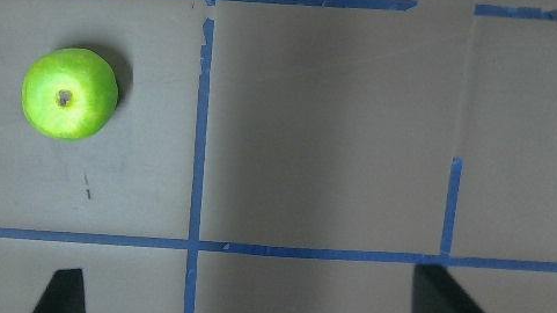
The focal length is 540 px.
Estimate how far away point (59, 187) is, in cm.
50.8
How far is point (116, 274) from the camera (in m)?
0.520
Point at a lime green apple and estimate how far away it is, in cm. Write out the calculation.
Pixel: (70, 88)
Opposite edges: (22, 93), (117, 93)
Size in the image = 117 - 22 = 95 px
Actual size ≈ 7.6 cm
Distance from the camera = focal length * actual size / size in the image = 540 * 7.6 / 95 = 43.2 cm
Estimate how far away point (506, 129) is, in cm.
49.1
